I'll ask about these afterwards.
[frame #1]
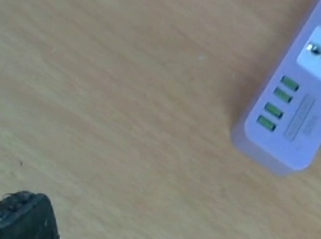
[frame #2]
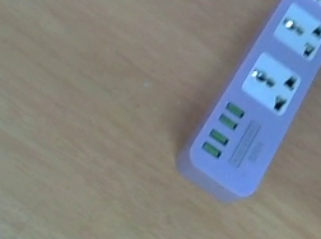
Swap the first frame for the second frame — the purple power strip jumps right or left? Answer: Left.
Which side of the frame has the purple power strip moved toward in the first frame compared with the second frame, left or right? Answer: Right.
